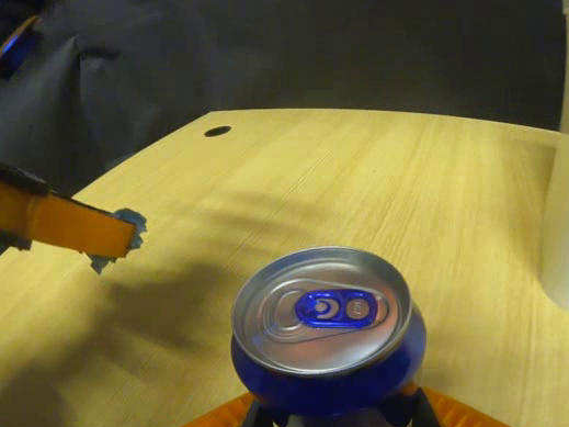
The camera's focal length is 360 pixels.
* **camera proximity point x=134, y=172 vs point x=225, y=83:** point x=134, y=172
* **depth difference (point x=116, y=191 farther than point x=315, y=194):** 5.1 in
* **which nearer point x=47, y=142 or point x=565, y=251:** point x=565, y=251
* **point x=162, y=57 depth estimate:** 25.8 in
